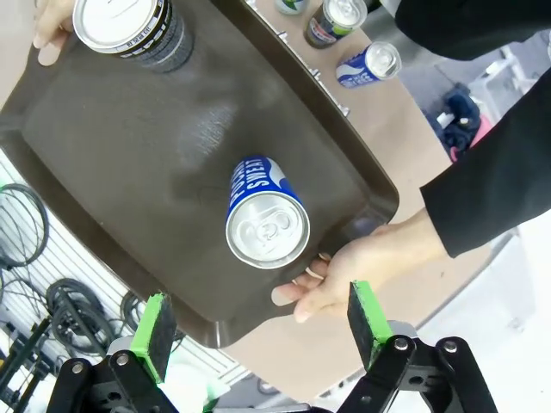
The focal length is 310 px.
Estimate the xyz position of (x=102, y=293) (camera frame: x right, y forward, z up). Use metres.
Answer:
(-0.443, 0.700, -0.204)

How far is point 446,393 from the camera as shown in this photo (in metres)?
0.078

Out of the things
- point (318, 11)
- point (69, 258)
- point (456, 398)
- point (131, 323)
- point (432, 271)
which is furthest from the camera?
point (131, 323)

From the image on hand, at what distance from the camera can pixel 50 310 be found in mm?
655

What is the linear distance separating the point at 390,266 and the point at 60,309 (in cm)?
78.2

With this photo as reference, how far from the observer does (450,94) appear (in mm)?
1352

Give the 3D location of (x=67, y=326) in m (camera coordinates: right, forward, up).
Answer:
(-0.562, 0.678, -0.304)

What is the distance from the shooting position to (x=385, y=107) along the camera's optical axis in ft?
1.622

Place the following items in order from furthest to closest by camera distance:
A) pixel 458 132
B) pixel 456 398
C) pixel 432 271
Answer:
pixel 458 132, pixel 432 271, pixel 456 398

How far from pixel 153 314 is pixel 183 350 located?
29.02 inches

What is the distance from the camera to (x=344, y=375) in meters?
0.662

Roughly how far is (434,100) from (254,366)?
4.717 feet

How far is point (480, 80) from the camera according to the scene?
1287 millimetres

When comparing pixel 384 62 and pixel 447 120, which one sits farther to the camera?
pixel 447 120

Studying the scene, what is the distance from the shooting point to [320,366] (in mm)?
644

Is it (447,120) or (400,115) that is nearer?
(400,115)

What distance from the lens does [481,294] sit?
5.066ft

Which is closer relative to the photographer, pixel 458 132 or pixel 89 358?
pixel 89 358

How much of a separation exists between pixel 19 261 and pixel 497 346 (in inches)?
77.28

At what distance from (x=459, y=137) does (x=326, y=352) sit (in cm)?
117.3

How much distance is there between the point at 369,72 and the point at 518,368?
4.911 feet

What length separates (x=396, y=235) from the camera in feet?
0.922

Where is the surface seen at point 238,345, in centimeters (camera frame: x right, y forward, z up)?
(-7.7, 60.2, -26.9)
